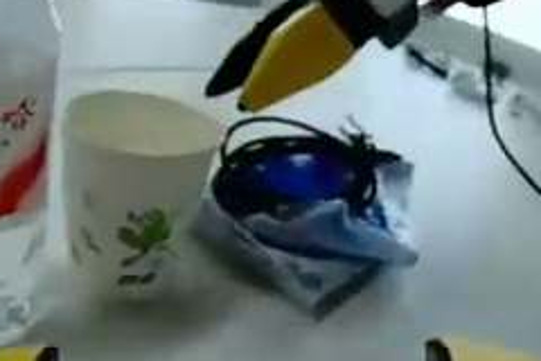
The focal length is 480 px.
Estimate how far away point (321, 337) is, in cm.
21.5
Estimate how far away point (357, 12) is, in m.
0.190
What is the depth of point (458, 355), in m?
0.098
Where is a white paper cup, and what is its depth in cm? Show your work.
Pixel: (147, 129)
Edges: (96, 290), (152, 95)
Size in pixels = sqrt((152 - 96)^2 + (290 - 95)^2) = 203 px
Real size ≈ 9.0 cm
Distance from the camera = focal length * real size / size in pixels = 480 * 9.0 / 203 = 21.3 cm
